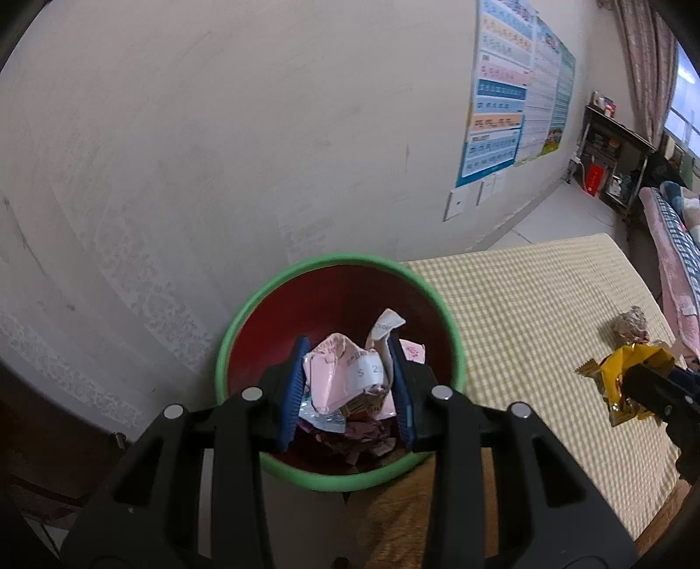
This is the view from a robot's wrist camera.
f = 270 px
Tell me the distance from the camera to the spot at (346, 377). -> about 9.8cm
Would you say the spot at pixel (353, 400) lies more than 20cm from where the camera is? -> nope
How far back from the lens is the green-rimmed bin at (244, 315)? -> about 28.4cm
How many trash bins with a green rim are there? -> There is one trash bin with a green rim.
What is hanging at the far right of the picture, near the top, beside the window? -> A curtain.
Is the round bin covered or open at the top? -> The bin is open at the top.
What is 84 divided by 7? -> 84 divided by 7 is 12.
